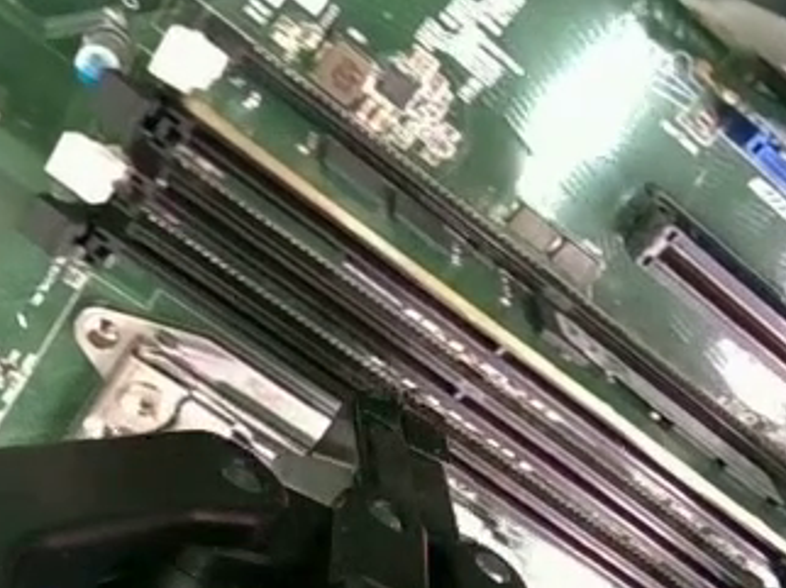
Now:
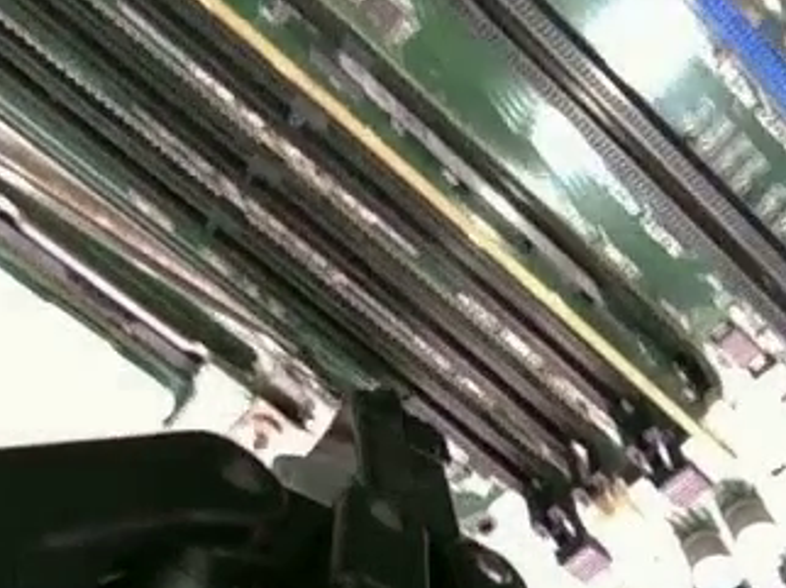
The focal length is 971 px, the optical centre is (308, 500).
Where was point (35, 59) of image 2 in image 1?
[270, 312]
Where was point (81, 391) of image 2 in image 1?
hidden
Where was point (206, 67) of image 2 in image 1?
[419, 311]
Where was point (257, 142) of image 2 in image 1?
[458, 363]
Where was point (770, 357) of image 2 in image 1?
out of view
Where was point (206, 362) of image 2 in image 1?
hidden
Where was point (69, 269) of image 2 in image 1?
hidden
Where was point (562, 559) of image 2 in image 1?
out of view
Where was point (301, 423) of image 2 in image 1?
hidden
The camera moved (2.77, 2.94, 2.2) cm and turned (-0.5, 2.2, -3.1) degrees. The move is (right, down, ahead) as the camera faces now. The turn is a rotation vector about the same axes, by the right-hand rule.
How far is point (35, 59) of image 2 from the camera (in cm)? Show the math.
Match in image 1: (270, 312)
Lens distortion: small
Corrected for the turn = (270, 312) rotated by (0.5, -2.2, 3.1) degrees = (243, 300)
Parallax in y = 300 − 59 = 241 px
Pixels from centre = 300 − 500 = -200 px
Depth = (focal length × move down − pixels from centre × move ahead) / parallax = (971 × 2.94 − (-200) × 2.2) / 241 = (2854.74 − (-440)) / 241 = 3294.74 / 241 = 13.7 cm
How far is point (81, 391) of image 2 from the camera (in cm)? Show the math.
Match in image 1: hidden, so can't triangulate
Estimated depth ≈ 16.0 cm
